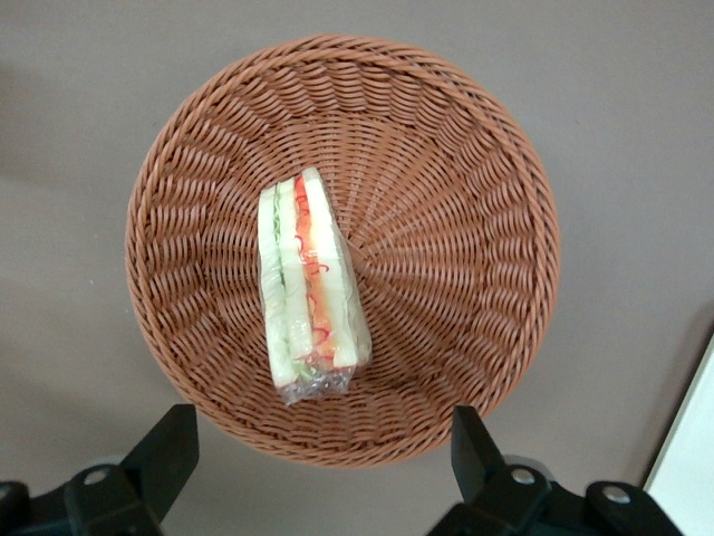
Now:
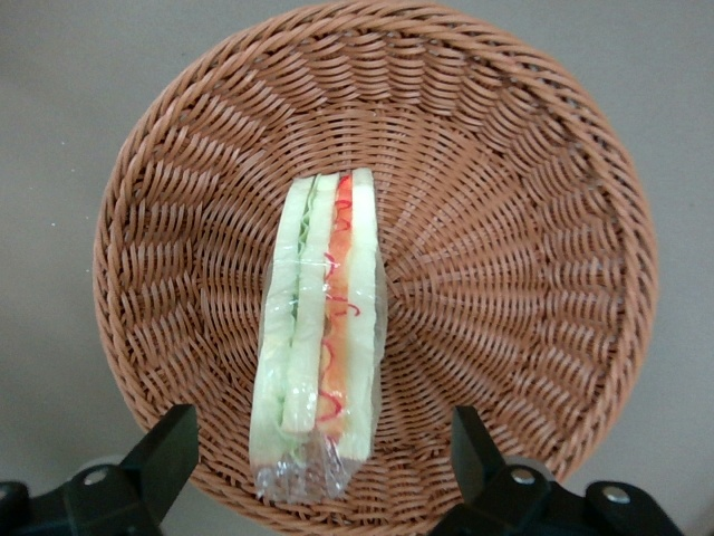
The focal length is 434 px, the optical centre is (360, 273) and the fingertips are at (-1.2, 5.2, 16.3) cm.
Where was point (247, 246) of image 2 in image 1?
[241, 253]
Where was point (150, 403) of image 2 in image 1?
[200, 391]
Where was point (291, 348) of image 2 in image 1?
[285, 304]
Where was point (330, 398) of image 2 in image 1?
[320, 329]
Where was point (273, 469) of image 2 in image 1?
[292, 388]
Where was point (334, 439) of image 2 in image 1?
[330, 357]
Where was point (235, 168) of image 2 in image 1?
[216, 196]
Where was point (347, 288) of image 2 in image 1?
[316, 254]
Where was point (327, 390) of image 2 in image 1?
[317, 326]
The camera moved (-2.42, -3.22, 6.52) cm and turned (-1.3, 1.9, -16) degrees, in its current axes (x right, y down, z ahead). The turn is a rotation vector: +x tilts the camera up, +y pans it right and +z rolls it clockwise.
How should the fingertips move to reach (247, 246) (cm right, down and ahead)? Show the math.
Match in image 1: (241, 253)
Lens distortion: small
With the camera's turn undone = (241, 253) rotated by (1.3, -1.9, 16) degrees = (237, 209)
Parallax in y = 209 - 246 = -37 px
Pixels from centre = 209 - 273 = -64 px
Depth = (focal length * move down - pixels from centre * move ahead) / parallax = (434 * (-3.22) - (-64) * 6.52) / (-37) = (-1397.48 - (-417.28)) / (-37) = -980.2 / (-37) = 26.5 cm
Right of the camera = (x - centre x) * depth / focal length = (247 - 360) * 26.5 / 434 = -6.9 cm
Down from the camera = (y - centre y) * depth / focal length = (246 - 273) * 26.5 / 434 = -1.6 cm
Offset = (right, down, depth) - fingertips = (-6.9, -1.6, 26.5) - (-1.2, 5.2, 16.3) = (-5.7, -6.8, 10.2) cm
Between the fingers? no
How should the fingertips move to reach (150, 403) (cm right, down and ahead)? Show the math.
Match in image 1: (200, 391)
Lens distortion: small
With the camera's turn undone = (200, 391) rotated by (1.3, -1.9, 16) degrees = (159, 331)
Parallax in y = 331 - 403 = -72 px
Pixels from centre = 331 - 273 = 58 px
Depth = (focal length * move down - pixels from centre * move ahead) / parallax = (434 * (-3.22) - 58 * 6.52) / (-72) = (-1397.48 - 378.16) / (-72) = -1775.64 / (-72) = 24.7 cm
Right of the camera = (x - centre x) * depth / focal length = (150 - 360) * 24.7 / 434 = -12.0 cm
Down from the camera = (y - centre y) * depth / focal length = (403 - 273) * 24.7 / 434 = 7.4 cm
Offset = (right, down, depth) - fingertips = (-12.0, 7.4, 24.7) - (-1.2, 5.2, 16.3) = (-10.8, 2.2, 8.4) cm
Between the fingers? no
